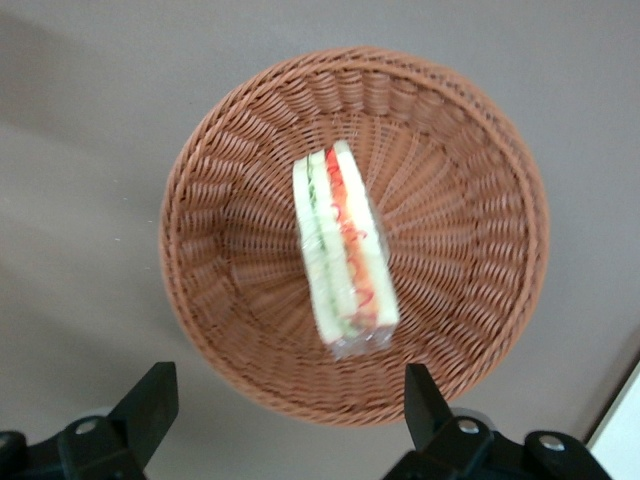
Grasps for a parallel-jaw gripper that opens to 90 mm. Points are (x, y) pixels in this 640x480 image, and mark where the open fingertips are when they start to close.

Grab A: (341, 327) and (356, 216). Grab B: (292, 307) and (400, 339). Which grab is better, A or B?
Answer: B

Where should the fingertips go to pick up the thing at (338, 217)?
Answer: [[294, 291], [404, 255]]

